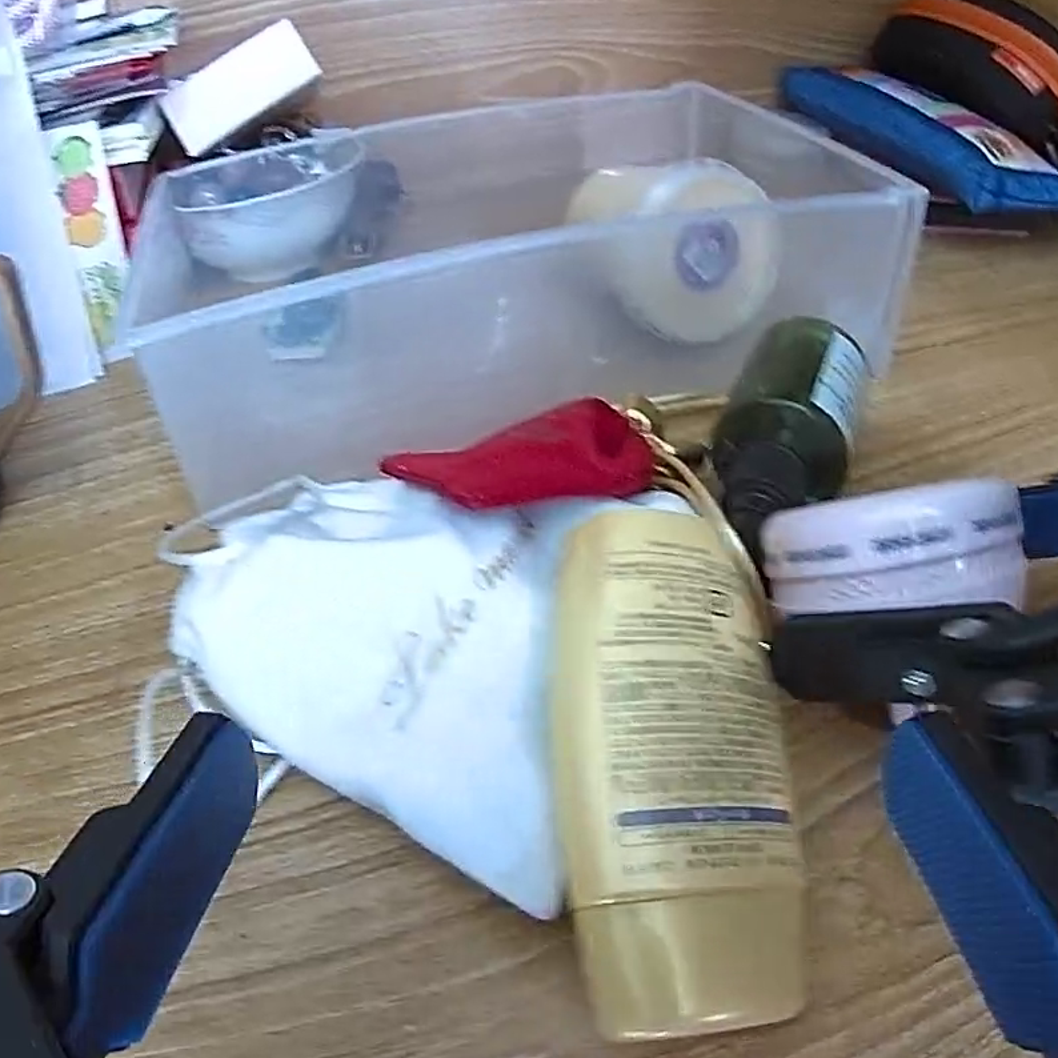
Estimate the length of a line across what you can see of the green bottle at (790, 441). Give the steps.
Real size ≈ 3.8 cm
Edge pixels: (724, 411), (847, 468)
Apparent size = sqrt((847 - 724)^2 + (468 - 411)^2) = 136 px
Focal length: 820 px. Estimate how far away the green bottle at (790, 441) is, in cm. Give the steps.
Distance from the camera = focal length * real size / apparent size = 820 * 3.8 / 136 = 22.9 cm
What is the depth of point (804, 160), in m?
0.299
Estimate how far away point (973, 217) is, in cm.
40.9
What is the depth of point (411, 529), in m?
0.173
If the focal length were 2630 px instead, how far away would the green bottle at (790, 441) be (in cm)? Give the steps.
Distance from the camera = focal length * real size / apparent size = 2630 * 3.8 / 136 = 73.5 cm
